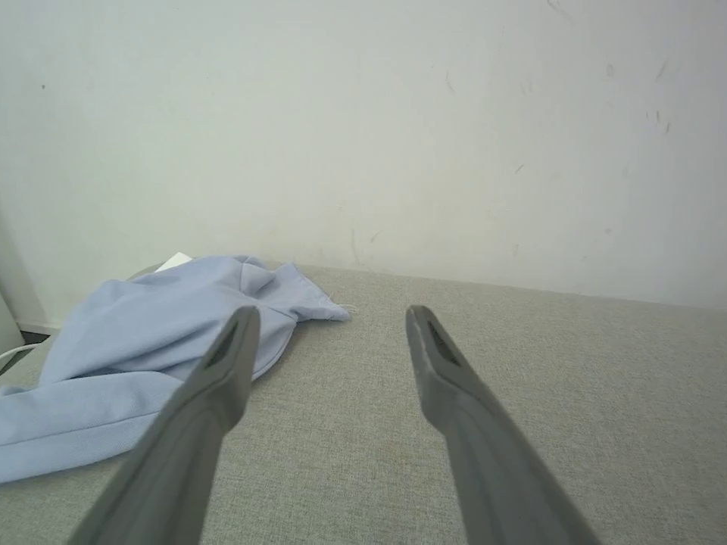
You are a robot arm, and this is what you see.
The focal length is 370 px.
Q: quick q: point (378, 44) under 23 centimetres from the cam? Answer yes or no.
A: No
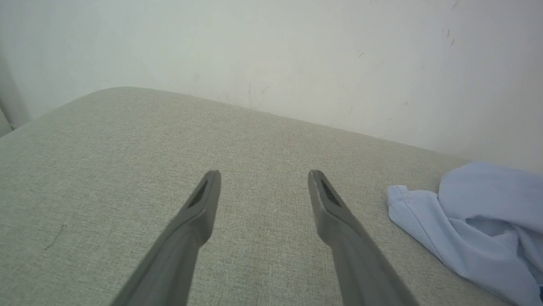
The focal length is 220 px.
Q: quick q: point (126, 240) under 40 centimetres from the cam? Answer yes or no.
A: Yes
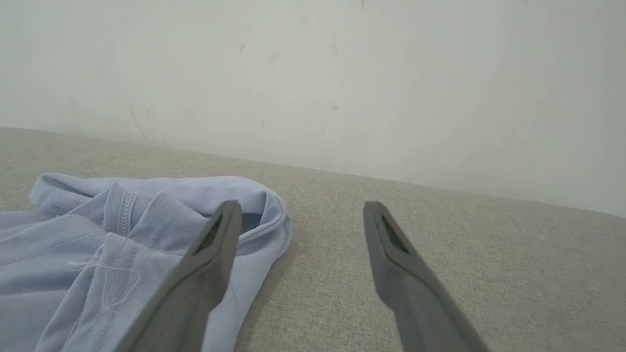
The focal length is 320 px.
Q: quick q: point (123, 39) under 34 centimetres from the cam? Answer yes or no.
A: No
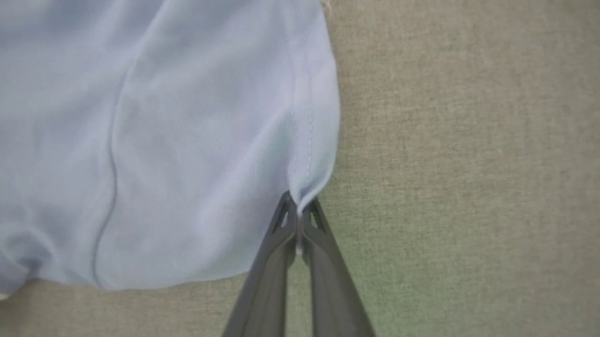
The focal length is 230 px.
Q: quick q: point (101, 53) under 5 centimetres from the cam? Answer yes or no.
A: No
